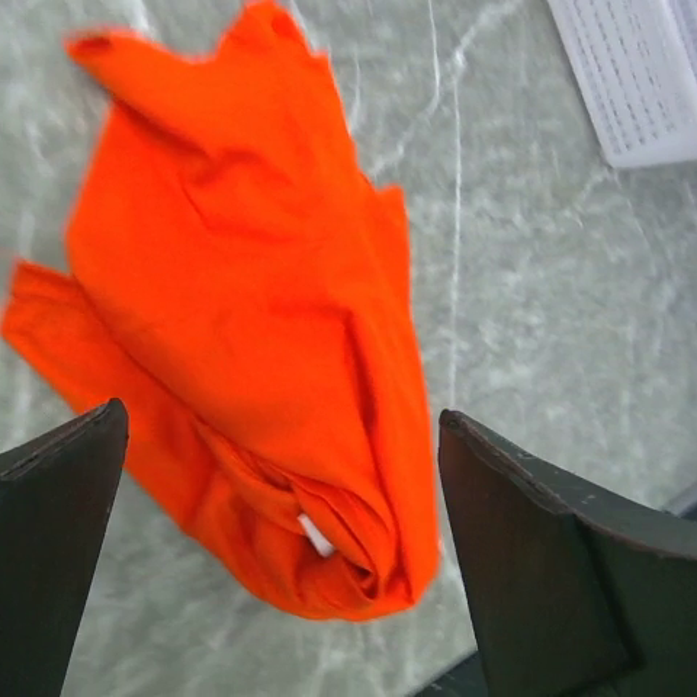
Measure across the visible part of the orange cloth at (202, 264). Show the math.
Real size ≈ 27.8 cm
Opposite edges: (179, 58), (238, 580)
Size in pixels = sqrt((238 - 179)^2 + (580 - 58)^2) = 525 px
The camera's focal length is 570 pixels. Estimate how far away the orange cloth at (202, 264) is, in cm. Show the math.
Depth = focal length * real size / size in pixels = 570 * 27.8 / 525 = 30.2 cm
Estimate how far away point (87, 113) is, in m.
0.305
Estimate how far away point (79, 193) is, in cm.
29.6
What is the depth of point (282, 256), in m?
0.314
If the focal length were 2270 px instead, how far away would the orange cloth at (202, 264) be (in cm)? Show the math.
Depth = focal length * real size / size in pixels = 2270 * 27.8 / 525 = 120.2 cm
